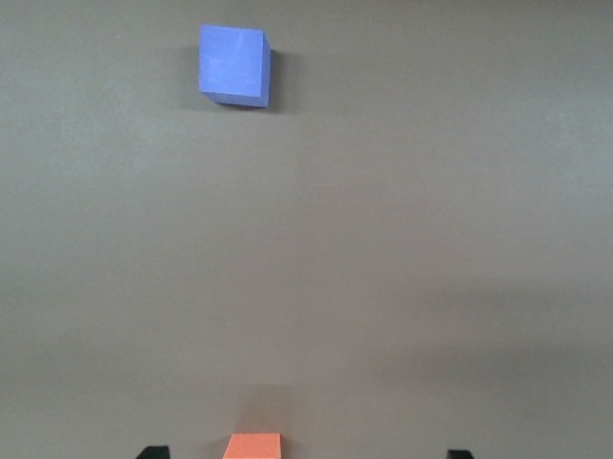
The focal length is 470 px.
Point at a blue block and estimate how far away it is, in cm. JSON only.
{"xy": [234, 76], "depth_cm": 45.0}
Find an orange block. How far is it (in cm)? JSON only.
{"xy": [252, 454], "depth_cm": 54.6}
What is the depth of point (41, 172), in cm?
51.3
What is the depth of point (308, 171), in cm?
52.6
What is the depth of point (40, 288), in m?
0.540
